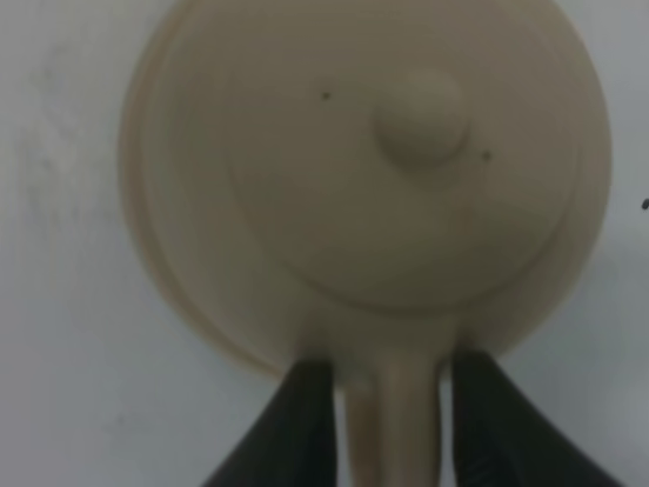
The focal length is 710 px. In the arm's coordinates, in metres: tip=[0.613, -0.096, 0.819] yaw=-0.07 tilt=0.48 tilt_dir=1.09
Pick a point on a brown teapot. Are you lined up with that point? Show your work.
Brown teapot: at (369, 146)
Where the gripper would land: (335, 352)
Offset right in the image ≈ 0.009 m
Offset up in the image ≈ 0.046 m
Image right, in the arm's axes = (cos(yaw), sin(yaw)) = (cos(-0.07), sin(-0.07)) = (0.998, -0.070)
Image up, in the arm's axes = (-sin(yaw), cos(yaw)) = (0.070, 0.998)
Move = offset right × image right + offset up × image up = 0.009 × (0.998, -0.070) + 0.046 × (0.070, 0.998) = (0.012, 0.045) m
Target = tip + move = (0.613, -0.096) + (0.012, 0.045) = (0.625, -0.051) m
Distance to move = √(0.012² + 0.045²) = 0.047 m
Lined up (within 0.02 m)? 0.047 ≥ 0.02, so no
